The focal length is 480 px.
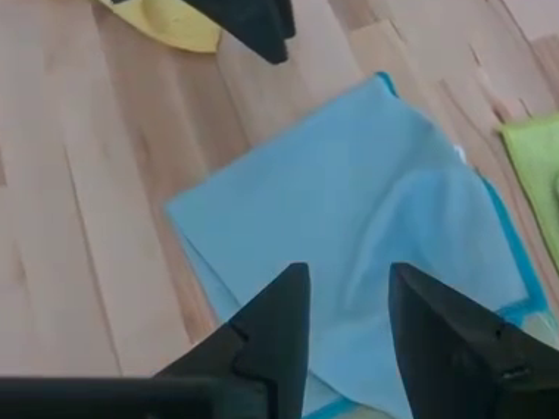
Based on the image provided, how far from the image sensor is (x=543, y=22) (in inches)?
14.03

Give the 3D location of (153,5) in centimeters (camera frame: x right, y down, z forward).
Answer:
(-9.6, -15.6, 36.5)

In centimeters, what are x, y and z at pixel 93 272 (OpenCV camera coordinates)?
(-11.9, 4.1, 31.4)

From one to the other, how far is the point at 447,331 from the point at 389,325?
0.743 feet

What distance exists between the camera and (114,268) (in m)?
0.31

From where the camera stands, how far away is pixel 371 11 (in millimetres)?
364

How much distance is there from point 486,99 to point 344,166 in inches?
4.68

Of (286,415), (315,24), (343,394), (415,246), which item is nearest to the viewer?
(286,415)

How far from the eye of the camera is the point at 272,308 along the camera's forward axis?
81mm

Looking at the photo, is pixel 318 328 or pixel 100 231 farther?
pixel 100 231

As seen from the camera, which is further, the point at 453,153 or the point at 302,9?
the point at 302,9

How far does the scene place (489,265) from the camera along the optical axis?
29.0 cm

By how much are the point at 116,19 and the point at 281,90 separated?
141 millimetres

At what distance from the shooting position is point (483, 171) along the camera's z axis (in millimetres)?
324

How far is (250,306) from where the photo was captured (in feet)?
0.27

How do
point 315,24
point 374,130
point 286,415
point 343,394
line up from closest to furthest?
point 286,415 < point 343,394 < point 374,130 < point 315,24

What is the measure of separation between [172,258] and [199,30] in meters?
0.17

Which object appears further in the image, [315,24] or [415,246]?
[315,24]

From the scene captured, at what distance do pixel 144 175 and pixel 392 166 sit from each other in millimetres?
168

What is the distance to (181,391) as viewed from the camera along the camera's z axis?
1.41 inches

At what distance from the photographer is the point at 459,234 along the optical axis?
29.6cm

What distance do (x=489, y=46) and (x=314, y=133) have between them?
0.15 meters

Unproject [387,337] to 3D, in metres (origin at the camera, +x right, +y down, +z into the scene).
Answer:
(0.065, 0.077, 0.285)
